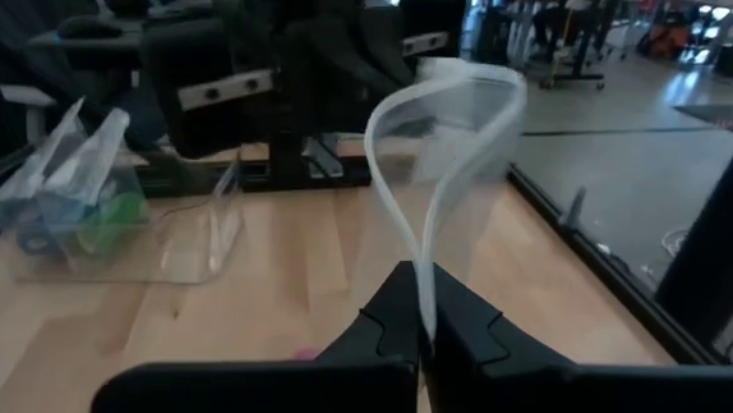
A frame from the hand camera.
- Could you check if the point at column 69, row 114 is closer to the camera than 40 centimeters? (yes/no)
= No
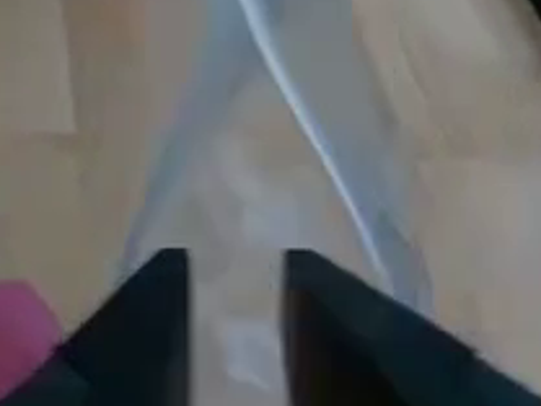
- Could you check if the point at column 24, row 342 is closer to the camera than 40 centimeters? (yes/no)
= Yes
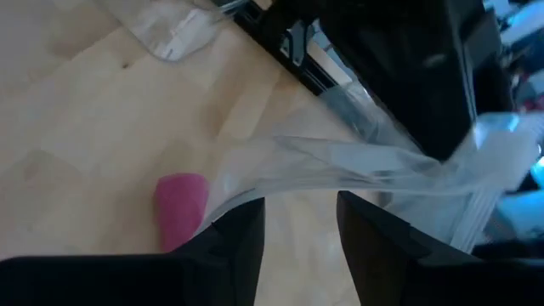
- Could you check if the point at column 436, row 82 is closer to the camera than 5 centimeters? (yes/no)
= No
